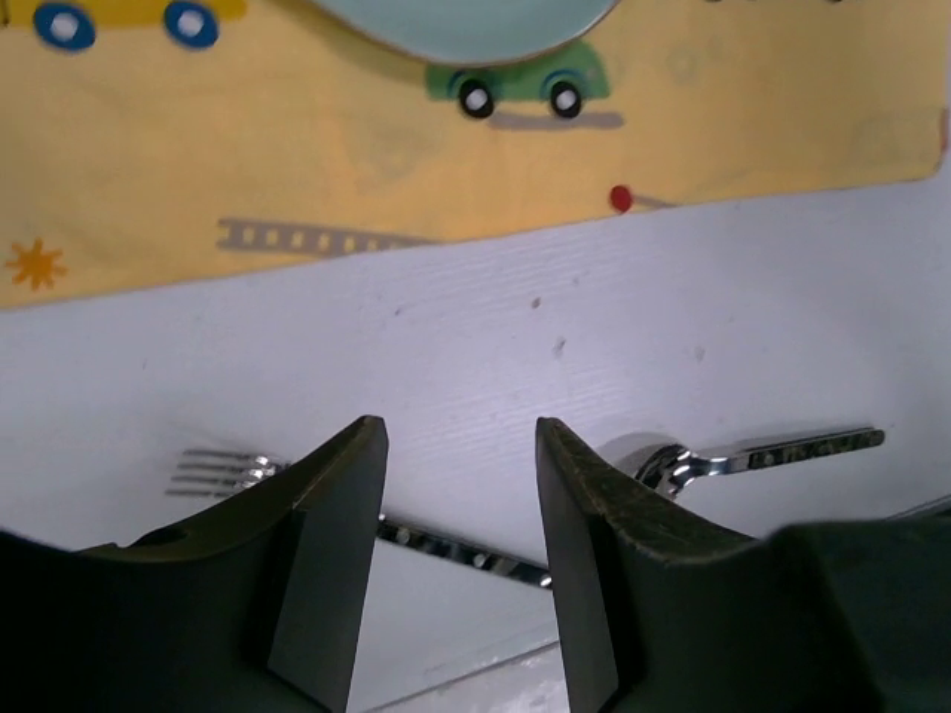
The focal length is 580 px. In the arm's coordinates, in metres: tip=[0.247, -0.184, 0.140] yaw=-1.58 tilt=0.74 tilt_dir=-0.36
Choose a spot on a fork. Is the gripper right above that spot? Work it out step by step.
Fork: pixel (210, 474)
Spot straight below the gripper: (381, 345)
Offset right in the image: about -0.080 m
Offset up in the image: about -0.056 m
Image right, in the arm's axes = (cos(yaw), sin(yaw)) = (cos(-1.58), sin(-1.58)) = (-0.009, -1.000)
Image up, in the arm's axes = (-sin(yaw), cos(yaw)) = (1.000, -0.009)
Move = offset right * image right + offset up * image up = -0.080 * (-0.009, -1.000) + (-0.056) * (1.000, -0.009) = (-0.055, 0.081) m
New position = tip + move = (0.247, -0.184) + (-0.055, 0.081) = (0.192, -0.103) m
Distance to move = sqrt((-0.055)^2 + 0.081^2) = 0.098 m
Lined up (within 0.02 m)? 0.098 >= 0.02, so no
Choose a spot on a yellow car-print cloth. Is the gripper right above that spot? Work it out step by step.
Yellow car-print cloth: pixel (189, 140)
Spot straight below the gripper: (381, 345)
Offset right in the image: about -0.075 m
Offset up in the image: about 0.088 m
Image right, in the arm's axes = (cos(yaw), sin(yaw)) = (cos(-1.58), sin(-1.58)) = (-0.009, -1.000)
Image up, in the arm's axes = (-sin(yaw), cos(yaw)) = (1.000, -0.009)
Move = offset right * image right + offset up * image up = -0.075 * (-0.009, -1.000) + 0.088 * (1.000, -0.009) = (0.089, 0.074) m
New position = tip + move = (0.247, -0.184) + (0.089, 0.074) = (0.336, -0.110) m
Distance to move = sqrt(0.089^2 + 0.074^2) = 0.116 m
Lined up (within 0.02 m)? 0.116 >= 0.02, so no
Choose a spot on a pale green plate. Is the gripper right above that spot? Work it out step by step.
Pale green plate: pixel (461, 33)
Spot straight below the gripper: (381, 345)
Offset right in the image: about 0.035 m
Offset up in the image: about 0.134 m
Image right, in the arm's axes = (cos(yaw), sin(yaw)) = (cos(-1.58), sin(-1.58)) = (-0.009, -1.000)
Image up, in the arm's axes = (-sin(yaw), cos(yaw)) = (1.000, -0.009)
Move = offset right * image right + offset up * image up = 0.035 * (-0.009, -1.000) + 0.134 * (1.000, -0.009) = (0.134, -0.036) m
New position = tip + move = (0.247, -0.184) + (0.134, -0.036) = (0.381, -0.220) m
Distance to move = sqrt(0.134^2 + (-0.036)^2) = 0.139 m
Lined up (within 0.02 m)? 0.139 >= 0.02, so no
